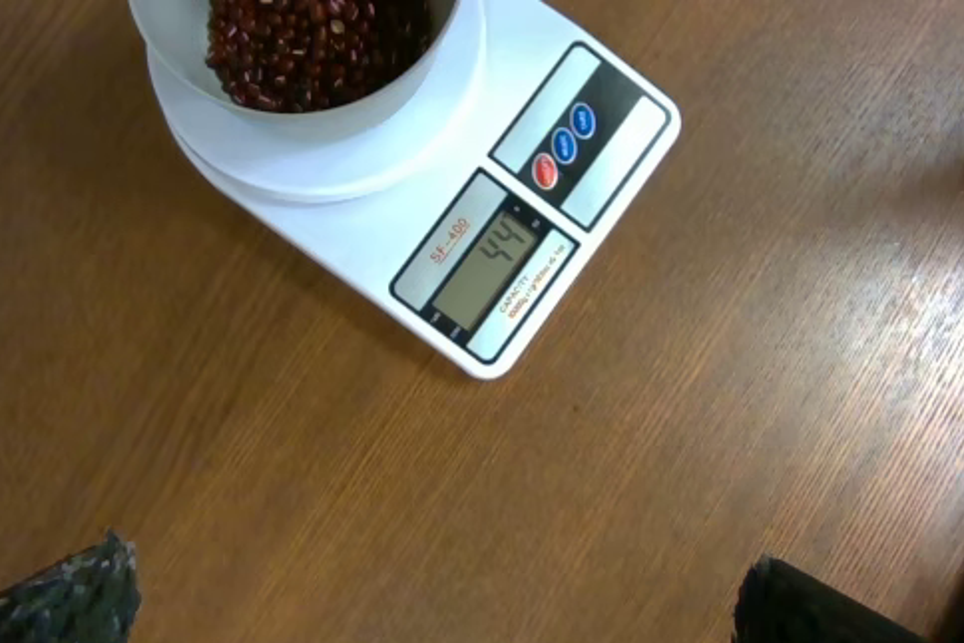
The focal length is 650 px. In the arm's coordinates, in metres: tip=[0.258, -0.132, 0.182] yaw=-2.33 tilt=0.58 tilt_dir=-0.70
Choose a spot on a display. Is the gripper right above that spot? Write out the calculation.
Display: at (506, 245)
Going straight down, the gripper lands at: (462, 491)
Gap right in the picture ~ 0.019 m
Gap up in the picture ~ 0.106 m
Picture right, in the arm's axes = (cos(yaw), sin(yaw)) = (cos(-2.33), sin(-2.33)) = (-0.688, -0.725)
Picture up, in the arm's axes = (-sin(yaw), cos(yaw)) = (0.725, -0.688)
Move = gap right * picture right + gap up * picture up = 0.019 * (-0.688, -0.725) + 0.106 * (0.725, -0.688) = (0.064, -0.087) m
New position = tip + move = (0.258, -0.132) + (0.064, -0.087) = (0.322, -0.219) m
Length of the move = sqrt(0.064**2 + (-0.087)**2) = 0.108 m
Lined up (within 0.02 m)? 0.108 >= 0.02, so no
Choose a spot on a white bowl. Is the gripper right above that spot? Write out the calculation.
White bowl: at (182, 28)
Going straight down, the gripper lands at: (462, 491)
Gap right in the picture ~ -0.111 m
Gap up in the picture ~ 0.182 m
Picture right, in the arm's axes = (cos(yaw), sin(yaw)) = (cos(-2.33), sin(-2.33)) = (-0.688, -0.725)
Picture up, in the arm's axes = (-sin(yaw), cos(yaw)) = (0.725, -0.688)
Move = gap right * picture right + gap up * picture up = -0.111 * (-0.688, -0.725) + 0.182 * (0.725, -0.688) = (0.208, -0.045) m
New position = tip + move = (0.258, -0.132) + (0.208, -0.045) = (0.466, -0.177) m
Length of the move = sqrt(0.208**2 + (-0.045)**2) = 0.213 m
Lined up (within 0.02 m)? 0.213 >= 0.02, so no
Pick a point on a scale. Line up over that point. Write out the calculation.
Scale: at (457, 206)
Going straight down, the gripper lands at: (462, 491)
Gap right in the picture ~ -0.002 m
Gap up in the picture ~ 0.123 m
Picture right, in the arm's axes = (cos(yaw), sin(yaw)) = (cos(-2.33), sin(-2.33)) = (-0.688, -0.725)
Picture up, in the arm's axes = (-sin(yaw), cos(yaw)) = (0.725, -0.688)
Move = gap right * picture right + gap up * picture up = -0.002 * (-0.688, -0.725) + 0.123 * (0.725, -0.688) = (0.091, -0.083) m
New position = tip + move = (0.258, -0.132) + (0.091, -0.083) = (0.349, -0.215) m
Length of the move = sqrt(0.091**2 + (-0.083)**2) = 0.123 m
Lined up before moving (within 0.02 m)? 0.123 >= 0.02, so no
